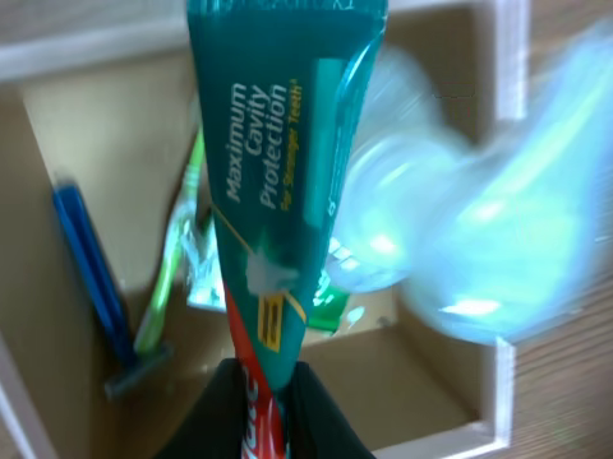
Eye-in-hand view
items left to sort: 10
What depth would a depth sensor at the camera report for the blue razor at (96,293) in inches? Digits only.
8.6
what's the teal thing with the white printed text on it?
It's a tube of toothpaste.
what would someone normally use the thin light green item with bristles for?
It's normally used for brushing teeth.
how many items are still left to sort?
There are 10 items left to sort.
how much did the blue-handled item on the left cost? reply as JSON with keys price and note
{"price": null, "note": "can't tell the price from a photo"}
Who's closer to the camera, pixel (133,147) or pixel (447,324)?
pixel (447,324)
